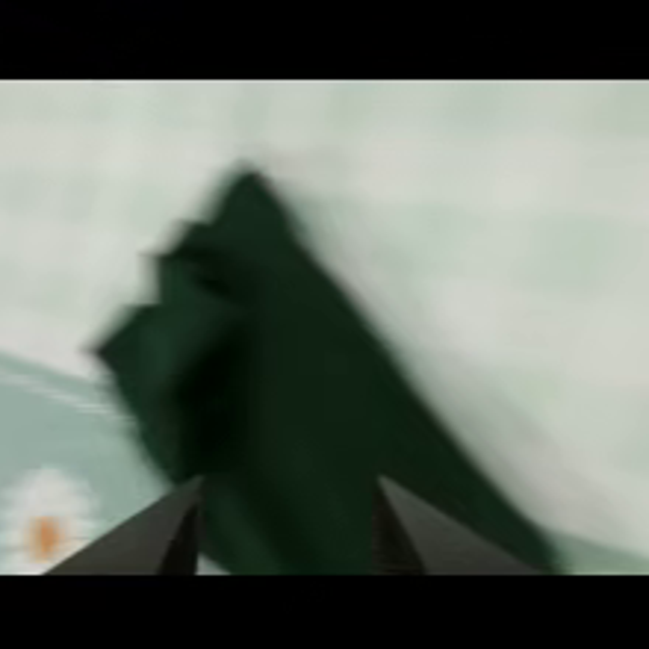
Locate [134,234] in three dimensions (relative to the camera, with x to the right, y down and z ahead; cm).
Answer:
(-14.6, -6.9, 51.6)

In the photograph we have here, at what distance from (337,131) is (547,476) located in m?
0.231

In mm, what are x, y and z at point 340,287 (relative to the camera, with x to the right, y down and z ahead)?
(10, -22, 409)

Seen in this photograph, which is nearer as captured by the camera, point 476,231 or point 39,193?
point 476,231

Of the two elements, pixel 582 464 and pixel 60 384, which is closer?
pixel 582 464

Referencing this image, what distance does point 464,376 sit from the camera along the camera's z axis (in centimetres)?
36.5

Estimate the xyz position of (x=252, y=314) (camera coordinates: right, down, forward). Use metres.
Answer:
(-0.046, -0.007, 0.426)

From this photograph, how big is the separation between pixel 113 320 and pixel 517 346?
0.315 m

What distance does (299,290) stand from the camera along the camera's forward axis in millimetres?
422

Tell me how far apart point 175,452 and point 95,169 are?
26.8 cm

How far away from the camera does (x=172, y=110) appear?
50.1 cm

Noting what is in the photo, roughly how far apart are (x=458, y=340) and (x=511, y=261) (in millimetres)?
49

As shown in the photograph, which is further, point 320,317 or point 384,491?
point 320,317

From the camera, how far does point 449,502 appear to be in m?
0.368

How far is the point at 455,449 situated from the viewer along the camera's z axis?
0.368m

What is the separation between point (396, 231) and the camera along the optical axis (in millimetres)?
389

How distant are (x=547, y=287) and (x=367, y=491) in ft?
0.493

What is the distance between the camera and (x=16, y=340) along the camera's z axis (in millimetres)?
593

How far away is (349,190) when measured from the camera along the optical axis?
409mm

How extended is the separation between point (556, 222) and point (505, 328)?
57 mm

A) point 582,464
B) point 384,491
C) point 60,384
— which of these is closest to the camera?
point 384,491

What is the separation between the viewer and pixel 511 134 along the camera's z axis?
355 millimetres

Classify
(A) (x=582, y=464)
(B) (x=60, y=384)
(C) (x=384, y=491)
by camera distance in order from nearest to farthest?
1. (C) (x=384, y=491)
2. (A) (x=582, y=464)
3. (B) (x=60, y=384)
